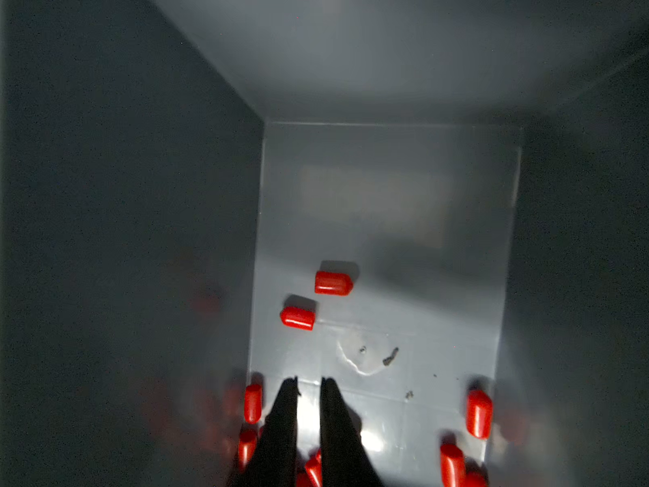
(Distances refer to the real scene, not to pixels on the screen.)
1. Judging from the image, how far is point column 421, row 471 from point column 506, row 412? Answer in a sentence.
The segment joining point column 421, row 471 and point column 506, row 412 has a length of 5.2 cm.
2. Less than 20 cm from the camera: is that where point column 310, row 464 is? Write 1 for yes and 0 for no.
1
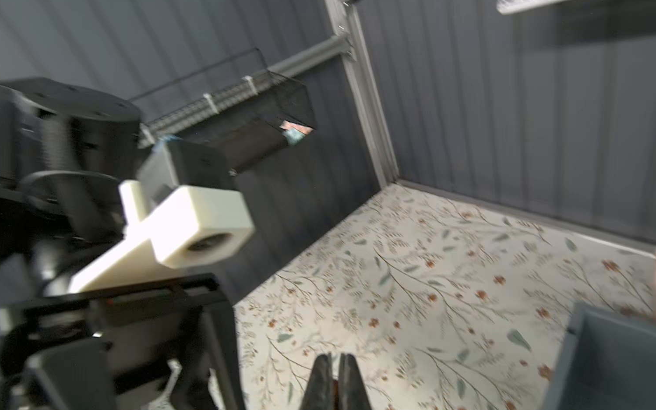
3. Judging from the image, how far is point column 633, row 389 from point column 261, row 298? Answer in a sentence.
The segment joining point column 633, row 389 and point column 261, row 298 has a length of 58.1 cm.
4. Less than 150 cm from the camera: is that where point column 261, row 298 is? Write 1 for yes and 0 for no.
1
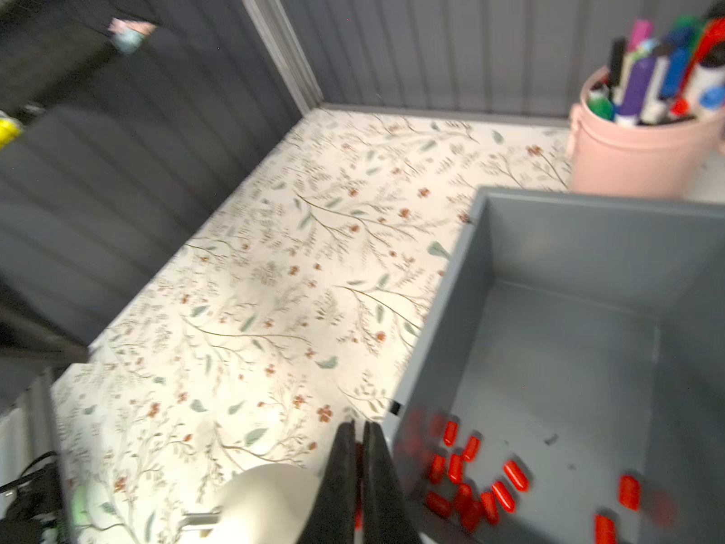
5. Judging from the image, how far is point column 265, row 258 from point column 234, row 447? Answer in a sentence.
The segment joining point column 265, row 258 and point column 234, row 447 has a length of 24.8 cm.
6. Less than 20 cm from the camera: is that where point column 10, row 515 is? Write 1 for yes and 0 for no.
0
